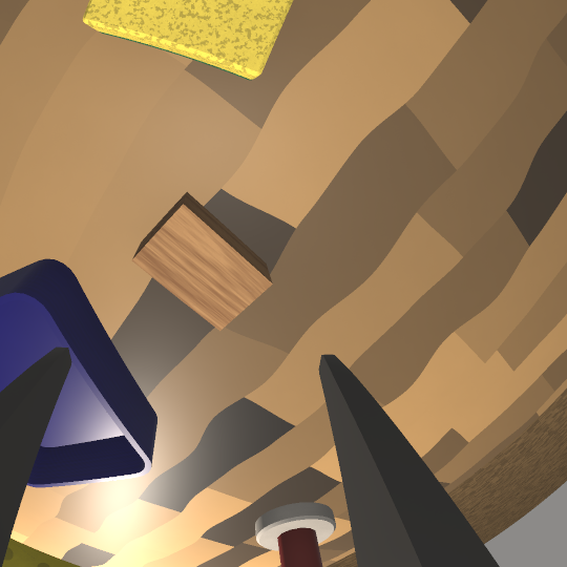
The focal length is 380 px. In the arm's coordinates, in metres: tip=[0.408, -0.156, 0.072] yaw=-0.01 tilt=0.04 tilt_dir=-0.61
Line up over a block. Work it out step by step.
Block: at (203, 263)
Where the gripper would land: (199, 259)
Offset right in the picture: about 0.002 m
Offset up in the picture: about -0.002 m
Picture right, in the arm's axes = (cos(yaw), sin(yaw)) = (cos(-0.01), sin(-0.01)) = (1.000, -0.010)
Picture up, in the arm's axes = (-sin(yaw), cos(yaw)) = (0.010, 1.000)
Move = offset right * picture right + offset up * picture up = 0.002 * (1.000, -0.010) + (-0.002) * (0.010, 1.000) = (0.002, -0.002) m
Goal = tip + move = (0.408, -0.156) + (0.002, -0.002) = (0.410, -0.158) m
Distance to move = sqrt(0.002^2 + (-0.002)^2) = 0.003 m
Already lined up (within 0.02 m)? 0.003 < 0.02, so yes
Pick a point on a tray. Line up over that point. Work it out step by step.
Tray: at (18, 342)
Where the gripper would land: (199, 259)
Offset right in the picture: about -0.134 m
Offset up in the picture: about -0.073 m
Picture right, in the arm's axes = (cos(yaw), sin(yaw)) = (cos(-0.01), sin(-0.01)) = (1.000, -0.010)
Picture up, in the arm's axes = (-sin(yaw), cos(yaw)) = (0.010, 1.000)
Move = offset right * picture right + offset up * picture up = -0.134 * (1.000, -0.010) + (-0.073) * (0.010, 1.000) = (-0.135, -0.072) m
Goal = tip + move = (0.408, -0.156) + (-0.135, -0.072) = (0.273, -0.228) m
Distance to move = sqrt((-0.135)^2 + (-0.072)^2) = 0.153 m
Already lined up (within 0.02 m)? 0.153 >= 0.02, so no
